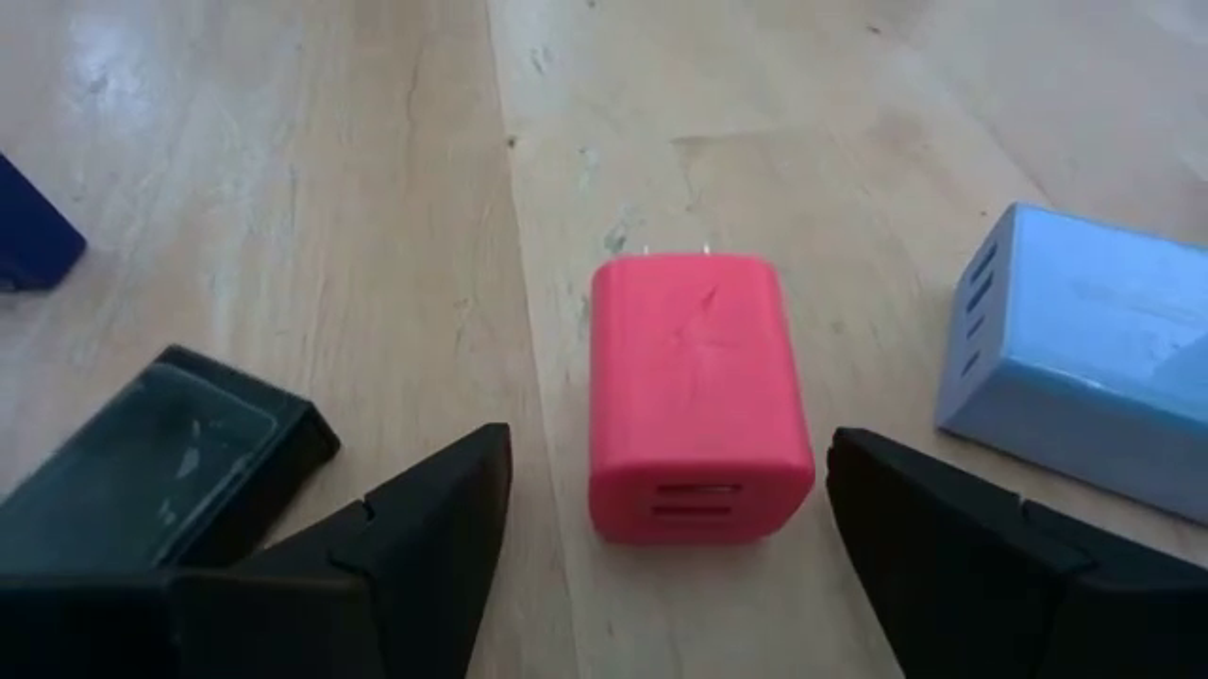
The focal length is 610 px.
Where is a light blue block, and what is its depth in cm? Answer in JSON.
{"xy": [1093, 385], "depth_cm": 9.5}
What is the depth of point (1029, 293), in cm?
10.4
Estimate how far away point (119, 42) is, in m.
0.206
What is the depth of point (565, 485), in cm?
11.2
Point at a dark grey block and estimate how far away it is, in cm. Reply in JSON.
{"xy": [140, 463], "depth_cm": 9.7}
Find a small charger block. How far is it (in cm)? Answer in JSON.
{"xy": [703, 395], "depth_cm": 8.5}
